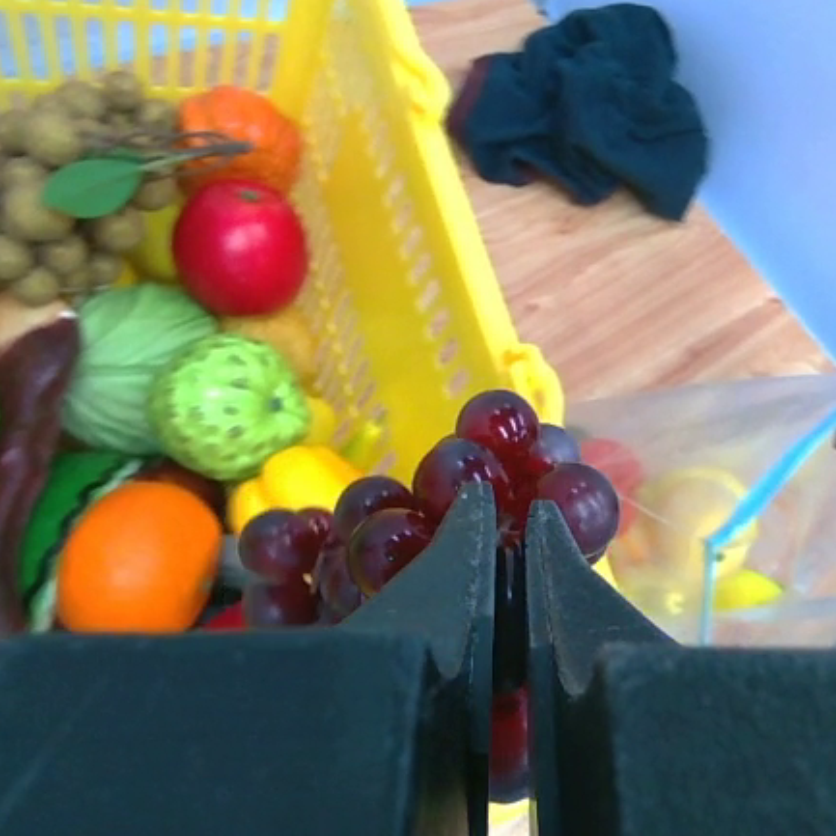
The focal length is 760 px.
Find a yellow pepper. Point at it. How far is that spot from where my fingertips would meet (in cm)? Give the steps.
Where the fingertips would meet: pixel (511, 508), depth ~ 14.9 cm
Yellow pepper: pixel (304, 475), depth ~ 37.6 cm
Forward = object depth - fingertip depth = 37.6 - 14.9 = 22.7 cm
Right of the fingertips ~ -10.5 cm
Down from the fingertips ~ 1.2 cm
Total distance = sqrt(forward**2 + right**2 + down**2) = sqrt(22.7**2 + (-10.5)**2 + 1.2**2) = 25.0 cm
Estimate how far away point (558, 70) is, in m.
0.677
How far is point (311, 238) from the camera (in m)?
0.473
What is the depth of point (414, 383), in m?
0.377
